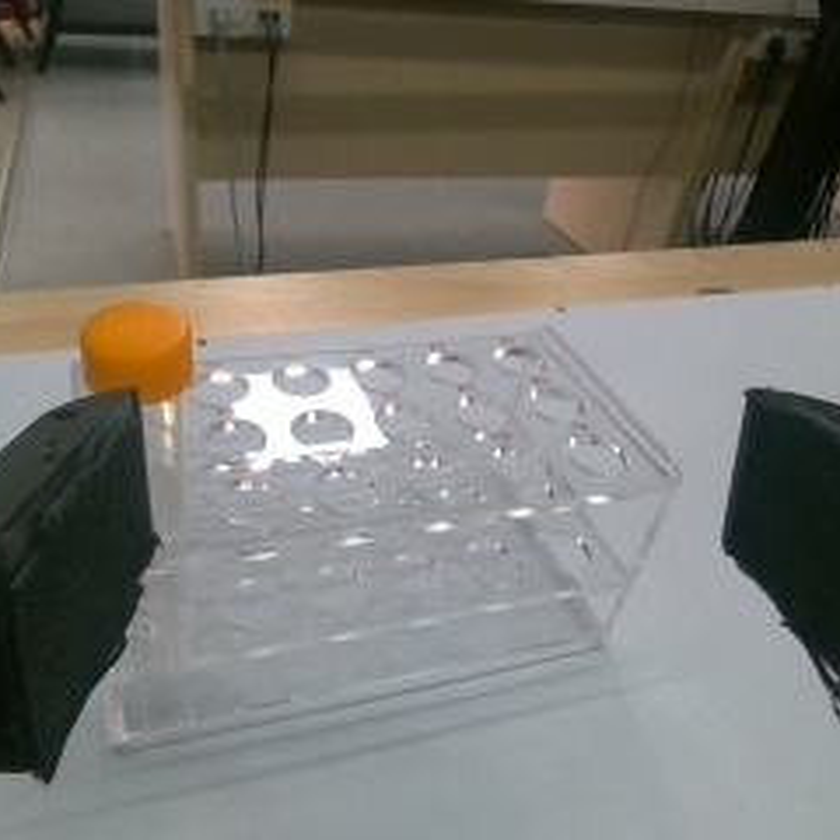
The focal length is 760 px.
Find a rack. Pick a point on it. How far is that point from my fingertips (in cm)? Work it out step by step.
Where the fingertips would meet: pixel (424, 470), depth: about 11.4 cm
Rack: pixel (390, 509), depth: about 18.9 cm
Ahead = object depth - fingertip depth = 18.9 - 11.4 = 7.5 cm
Right of the fingertips: about -0.2 cm
Down from the fingertips: about 1.5 cm
Straight-line distance = sqrt(ahead^2 + right^2 + down^2) = sqrt(7.5^2 + (-0.2)^2 + 1.5^2) = 7.7 cm
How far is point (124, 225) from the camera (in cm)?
210.6
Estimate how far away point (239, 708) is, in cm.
21.5
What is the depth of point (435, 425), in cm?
21.5
